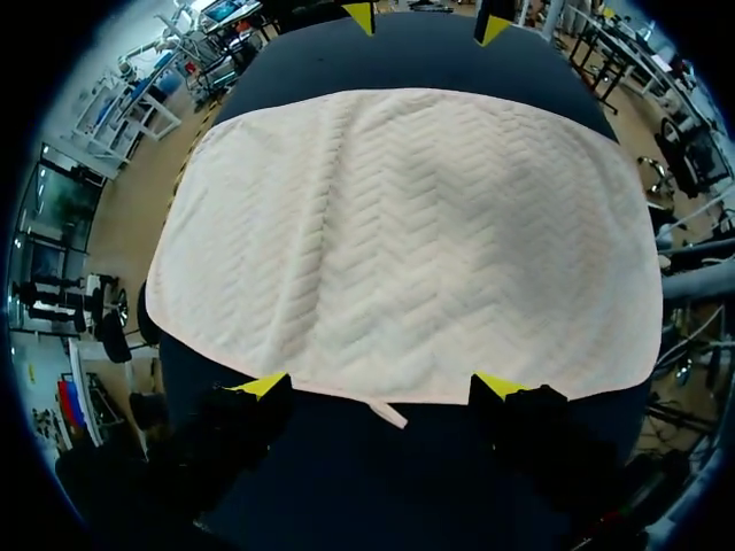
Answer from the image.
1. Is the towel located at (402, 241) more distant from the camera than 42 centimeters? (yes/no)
No
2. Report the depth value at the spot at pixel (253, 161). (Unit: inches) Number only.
9.3
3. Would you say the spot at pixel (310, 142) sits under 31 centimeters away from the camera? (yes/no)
Yes
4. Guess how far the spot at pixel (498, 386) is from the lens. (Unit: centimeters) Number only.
8.1
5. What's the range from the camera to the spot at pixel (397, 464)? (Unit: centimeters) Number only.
17.4
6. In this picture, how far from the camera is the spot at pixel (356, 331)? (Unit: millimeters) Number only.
196
